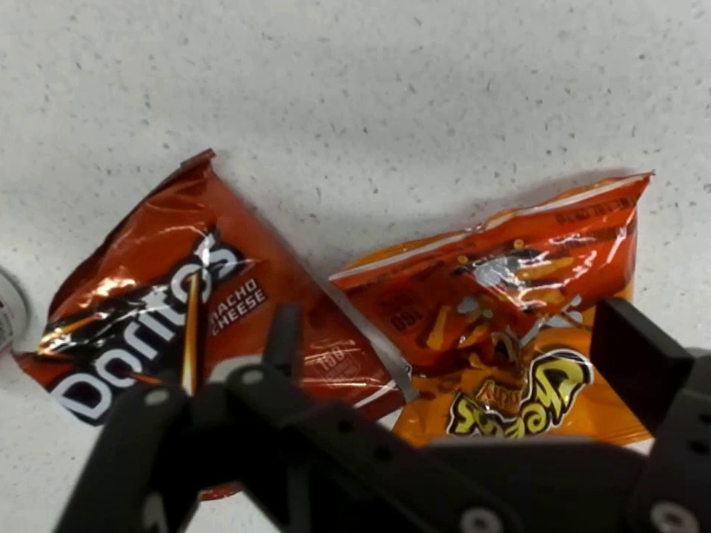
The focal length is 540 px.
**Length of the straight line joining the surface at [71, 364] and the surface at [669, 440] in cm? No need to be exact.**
about 20 cm

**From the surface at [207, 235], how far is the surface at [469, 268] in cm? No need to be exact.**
about 10 cm

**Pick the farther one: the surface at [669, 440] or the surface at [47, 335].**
the surface at [47, 335]

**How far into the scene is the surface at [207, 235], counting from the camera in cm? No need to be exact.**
about 20 cm

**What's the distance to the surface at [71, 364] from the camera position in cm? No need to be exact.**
about 20 cm

